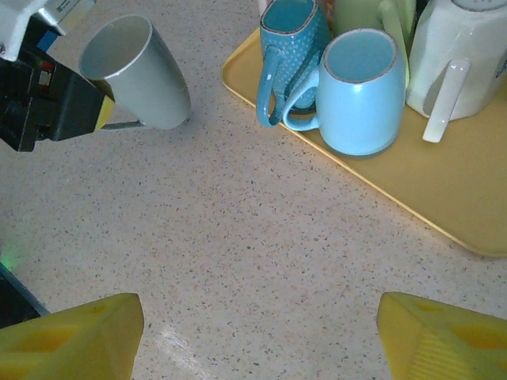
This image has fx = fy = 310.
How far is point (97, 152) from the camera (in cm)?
45.0
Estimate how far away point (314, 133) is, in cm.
34.7
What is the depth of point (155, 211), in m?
0.382
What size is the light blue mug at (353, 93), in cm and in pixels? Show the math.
Real size: about 11.2 cm
Edges: (328, 145), (384, 32)
Apparent size = sqrt((384 - 328)^2 + (145 - 32)^2) = 126 px
